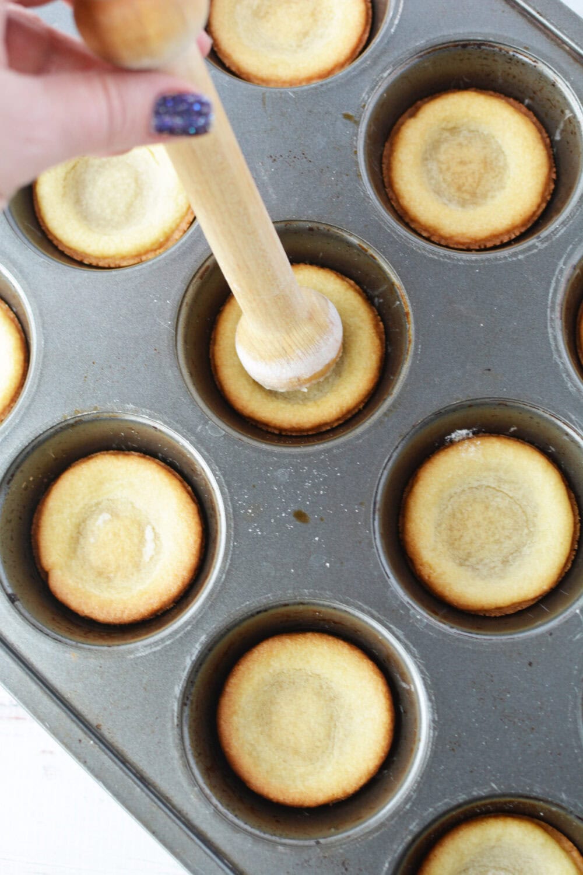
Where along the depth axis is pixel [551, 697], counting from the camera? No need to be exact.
I'd say 29cm.
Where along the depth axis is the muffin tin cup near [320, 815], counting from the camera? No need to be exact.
I'd say 31cm.
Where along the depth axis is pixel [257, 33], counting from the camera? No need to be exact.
I'd say 35cm.
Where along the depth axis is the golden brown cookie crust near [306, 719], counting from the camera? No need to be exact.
I'd say 31cm.
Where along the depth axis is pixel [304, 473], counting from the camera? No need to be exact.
I'd say 31cm.
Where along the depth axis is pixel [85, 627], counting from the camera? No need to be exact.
I'd say 32cm.
